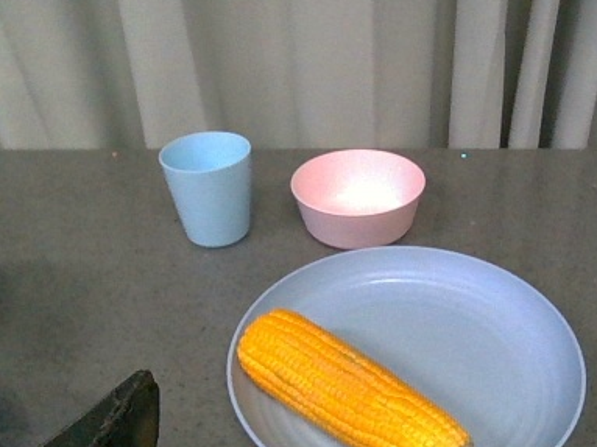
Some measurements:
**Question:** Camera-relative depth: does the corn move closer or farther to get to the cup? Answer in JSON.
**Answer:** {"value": "farther"}

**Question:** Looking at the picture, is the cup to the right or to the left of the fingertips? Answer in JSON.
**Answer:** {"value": "left"}

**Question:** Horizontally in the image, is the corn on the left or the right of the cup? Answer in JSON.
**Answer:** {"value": "right"}

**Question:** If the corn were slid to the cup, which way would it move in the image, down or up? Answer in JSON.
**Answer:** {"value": "up"}

